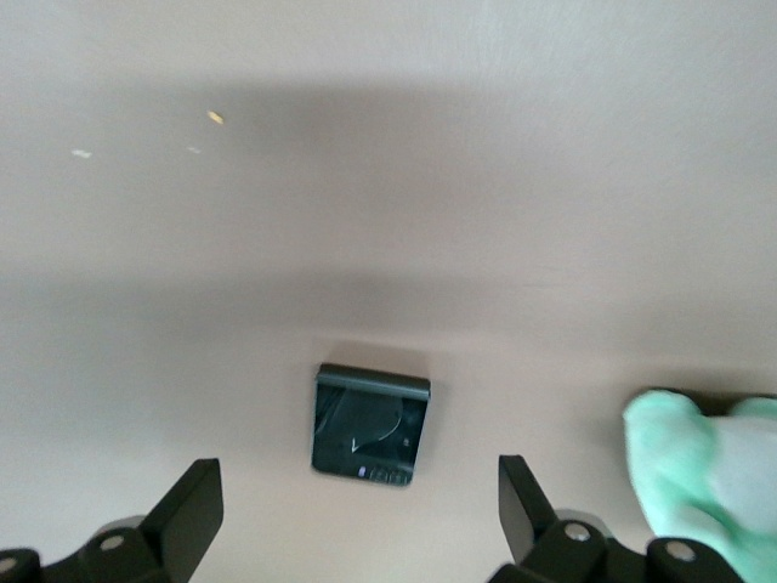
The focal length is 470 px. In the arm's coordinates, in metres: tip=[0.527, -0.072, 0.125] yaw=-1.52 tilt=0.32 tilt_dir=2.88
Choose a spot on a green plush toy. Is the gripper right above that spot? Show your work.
Green plush toy: at (704, 485)
Going straight down, the gripper lands at: (393, 304)
Offset right in the picture ≈ 0.157 m
Offset up in the picture ≈ -0.055 m
Picture right, in the arm's axes = (cos(yaw), sin(yaw)) = (cos(-1.52), sin(-1.52)) = (0.051, -0.999)
Picture up, in the arm's axes = (-sin(yaw), cos(yaw)) = (0.999, 0.051)
Move = offset right × picture right + offset up × picture up = 0.157 × (0.051, -0.999) + (-0.055) × (0.999, 0.051) = (-0.047, -0.160) m
Target = tip + move = (0.527, -0.072) + (-0.047, -0.160) = (0.480, -0.232) m
Distance to move = √((-0.047)² + (-0.160)²) = 0.167 m
Lined up (within 0.02 m)? 0.167 ≥ 0.02, so no
